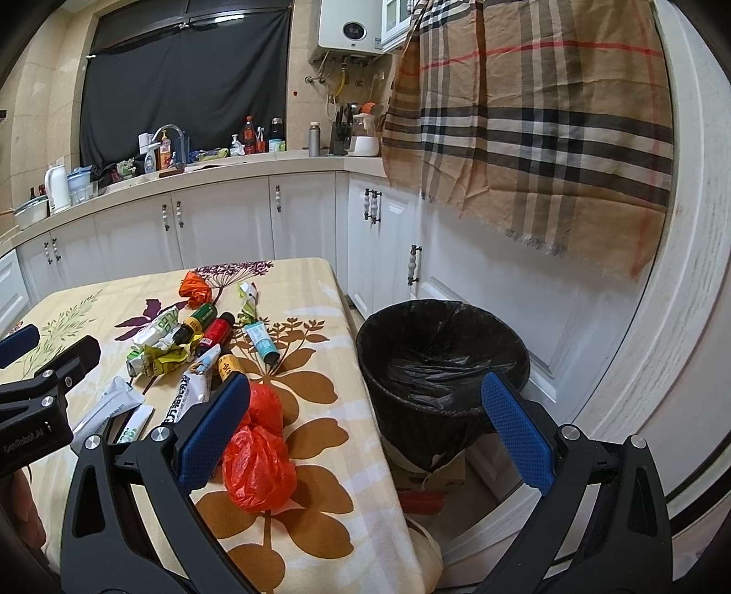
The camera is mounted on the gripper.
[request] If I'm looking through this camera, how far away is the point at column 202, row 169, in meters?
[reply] Approximately 0.906 meters
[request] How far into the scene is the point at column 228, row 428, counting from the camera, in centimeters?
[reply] Approximately 8.6 centimeters
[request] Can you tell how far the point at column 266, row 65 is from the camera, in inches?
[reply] Approximately 47.4 inches
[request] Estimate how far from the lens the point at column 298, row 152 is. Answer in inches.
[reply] Approximately 58.9 inches
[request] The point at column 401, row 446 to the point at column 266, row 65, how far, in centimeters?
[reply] Approximately 193.4 centimeters
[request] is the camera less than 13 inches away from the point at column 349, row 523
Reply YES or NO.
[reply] YES
